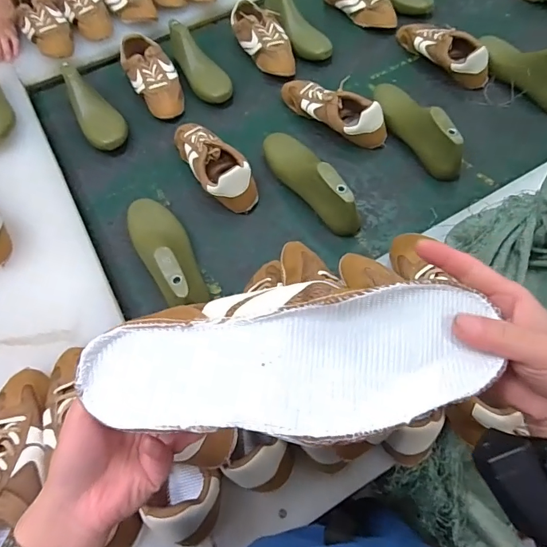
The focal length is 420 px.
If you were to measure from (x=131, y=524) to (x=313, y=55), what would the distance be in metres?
0.970

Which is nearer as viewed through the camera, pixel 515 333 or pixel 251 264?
pixel 515 333

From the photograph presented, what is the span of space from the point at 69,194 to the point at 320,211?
1.622 feet

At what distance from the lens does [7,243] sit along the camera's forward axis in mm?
726

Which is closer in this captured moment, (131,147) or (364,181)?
(364,181)

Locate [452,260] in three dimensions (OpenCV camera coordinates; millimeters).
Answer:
(118, -9, 276)

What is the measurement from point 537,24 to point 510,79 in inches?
11.83

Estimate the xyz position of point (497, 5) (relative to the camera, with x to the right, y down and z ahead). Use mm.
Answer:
(592, -708, 1083)

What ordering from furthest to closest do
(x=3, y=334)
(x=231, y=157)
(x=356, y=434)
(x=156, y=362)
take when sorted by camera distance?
(x=231, y=157)
(x=3, y=334)
(x=156, y=362)
(x=356, y=434)

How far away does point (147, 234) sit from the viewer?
2.399 ft

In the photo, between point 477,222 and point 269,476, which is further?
point 477,222

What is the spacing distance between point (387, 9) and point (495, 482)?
1.118 meters

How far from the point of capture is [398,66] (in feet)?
3.204

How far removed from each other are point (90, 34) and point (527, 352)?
1.198m

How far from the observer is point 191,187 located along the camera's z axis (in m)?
0.833

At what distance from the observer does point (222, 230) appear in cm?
78.5

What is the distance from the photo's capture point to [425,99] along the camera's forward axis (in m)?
0.918

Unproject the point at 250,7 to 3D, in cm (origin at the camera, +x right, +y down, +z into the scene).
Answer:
(-5.6, -64.8, 101.5)

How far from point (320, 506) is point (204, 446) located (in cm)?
17.4

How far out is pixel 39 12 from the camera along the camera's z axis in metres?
1.025

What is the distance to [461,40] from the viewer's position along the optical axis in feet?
3.023

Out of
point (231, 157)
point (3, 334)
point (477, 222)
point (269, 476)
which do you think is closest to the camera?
point (269, 476)

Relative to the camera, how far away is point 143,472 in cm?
29.9
